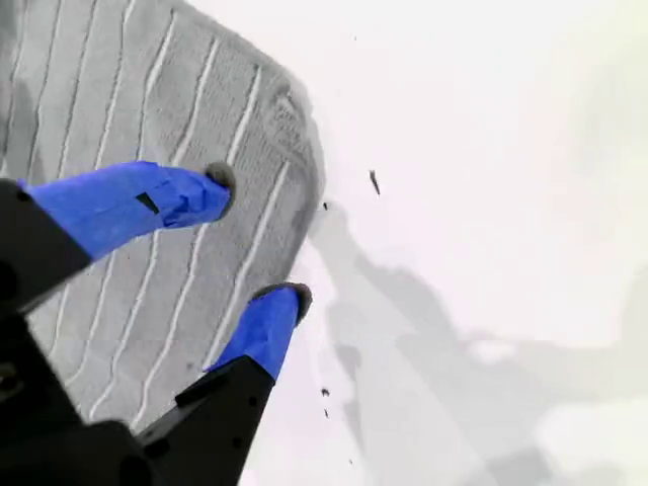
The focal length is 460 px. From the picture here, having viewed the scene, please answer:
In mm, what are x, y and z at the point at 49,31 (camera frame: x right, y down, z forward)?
(-146, -110, 239)

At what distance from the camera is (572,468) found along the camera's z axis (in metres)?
0.141

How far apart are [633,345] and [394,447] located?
0.088 m

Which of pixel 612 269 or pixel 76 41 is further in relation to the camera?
pixel 76 41

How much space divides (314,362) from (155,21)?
16.4cm

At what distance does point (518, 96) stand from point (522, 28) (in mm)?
19

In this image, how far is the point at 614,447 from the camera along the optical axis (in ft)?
0.444

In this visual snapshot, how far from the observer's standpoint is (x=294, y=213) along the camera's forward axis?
181 mm

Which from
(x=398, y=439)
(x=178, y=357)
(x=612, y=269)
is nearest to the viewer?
(x=612, y=269)

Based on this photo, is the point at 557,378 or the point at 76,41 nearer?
the point at 557,378

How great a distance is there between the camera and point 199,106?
195mm

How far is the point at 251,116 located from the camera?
18.3cm

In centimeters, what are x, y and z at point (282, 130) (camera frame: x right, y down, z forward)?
(-1.7, -4.4, 17.8)

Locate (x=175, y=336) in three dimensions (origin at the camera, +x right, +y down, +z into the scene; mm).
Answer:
(-75, 46, 226)

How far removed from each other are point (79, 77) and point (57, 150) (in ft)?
0.139

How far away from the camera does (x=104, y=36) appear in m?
0.220

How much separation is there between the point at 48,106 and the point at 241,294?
0.155m

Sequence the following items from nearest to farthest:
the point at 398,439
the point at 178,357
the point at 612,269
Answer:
1. the point at 612,269
2. the point at 398,439
3. the point at 178,357

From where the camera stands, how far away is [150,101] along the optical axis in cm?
20.9

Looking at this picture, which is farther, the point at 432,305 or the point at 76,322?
the point at 76,322

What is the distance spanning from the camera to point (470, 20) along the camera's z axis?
0.142 metres

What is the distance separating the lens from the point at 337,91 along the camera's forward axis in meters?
0.167
